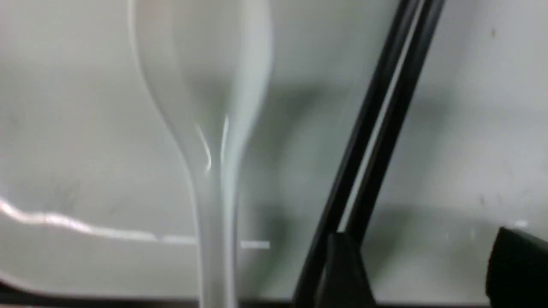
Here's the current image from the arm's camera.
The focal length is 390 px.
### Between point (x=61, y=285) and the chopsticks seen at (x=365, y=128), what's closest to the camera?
The chopsticks seen at (x=365, y=128)

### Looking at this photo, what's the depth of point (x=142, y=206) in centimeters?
16.0 centimetres

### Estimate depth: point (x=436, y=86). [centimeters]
14.2 centimetres

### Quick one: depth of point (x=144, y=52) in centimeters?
13.9 centimetres

